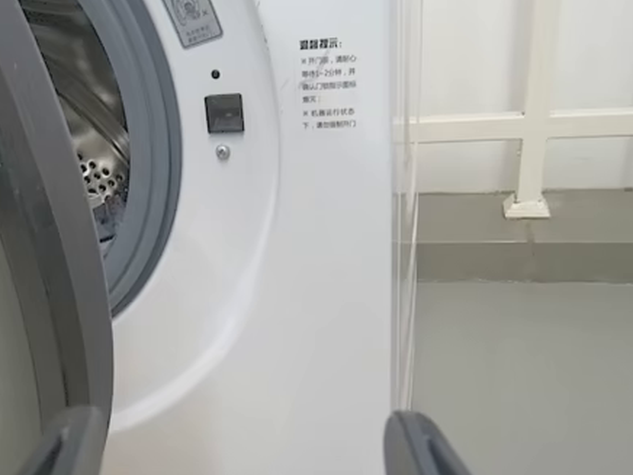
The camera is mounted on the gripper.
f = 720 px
Is the spot at pixel <550, 137> nearer than 70 centimeters to the camera or not? no
Please tell me the depth of the spot at pixel <298, 446> as seen from the camera. That's 47.4 centimeters.
Quick one: depth of the spot at pixel <137, 353>? 48.4 centimeters, roughly.
Check whether the distance from the camera to the spot at pixel <144, 218> exceeds 19 centimeters. yes
